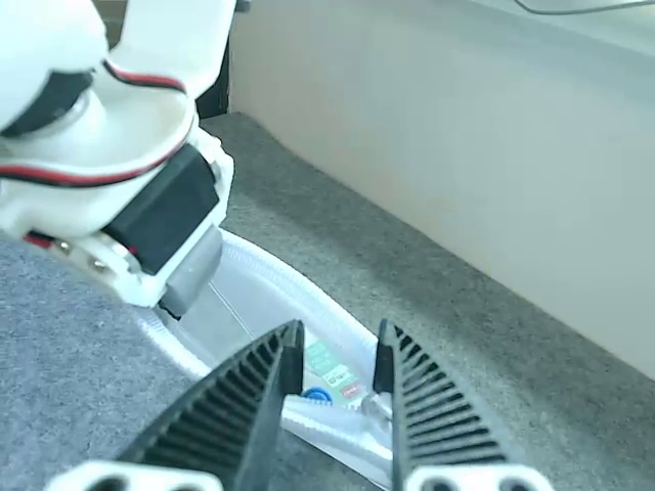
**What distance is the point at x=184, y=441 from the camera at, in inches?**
3.3 in

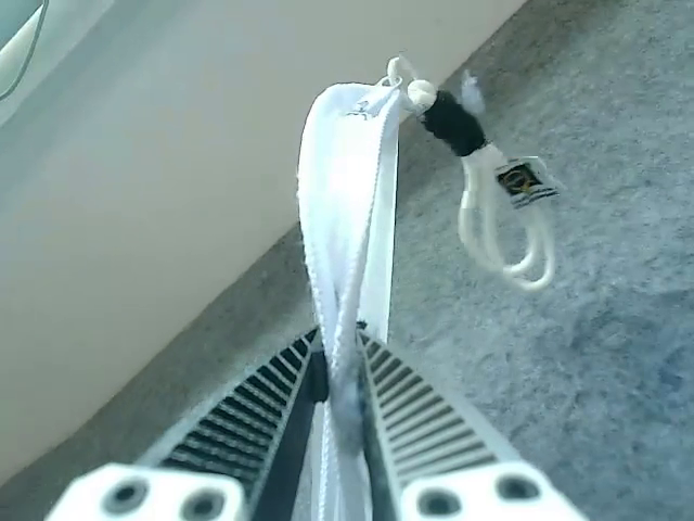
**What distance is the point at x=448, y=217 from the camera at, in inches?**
14.6 in

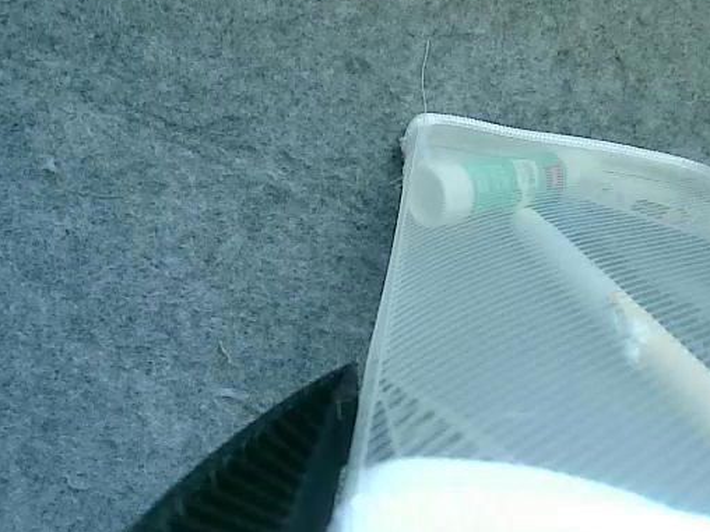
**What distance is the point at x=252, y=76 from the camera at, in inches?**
10.4 in

